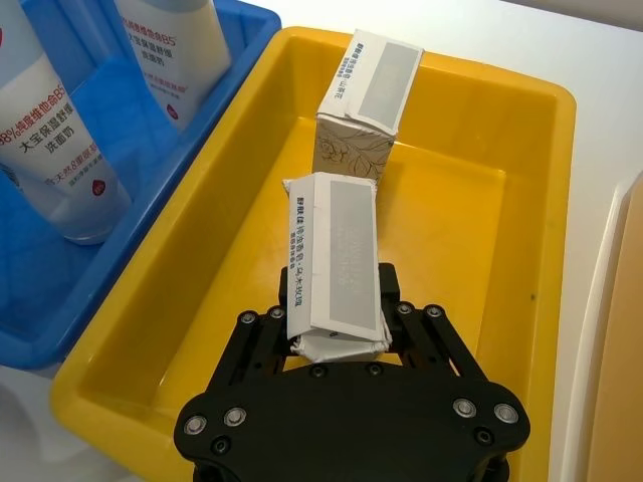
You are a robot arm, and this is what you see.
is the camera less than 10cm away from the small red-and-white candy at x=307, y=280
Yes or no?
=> I can't answer that: there isn't a small red-and-white candy in the photo.
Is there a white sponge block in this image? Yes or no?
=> no
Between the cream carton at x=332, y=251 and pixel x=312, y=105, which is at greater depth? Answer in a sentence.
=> Measured from the camera, the farther of the cream carton at x=332, y=251 and pixel x=312, y=105 is pixel x=312, y=105.
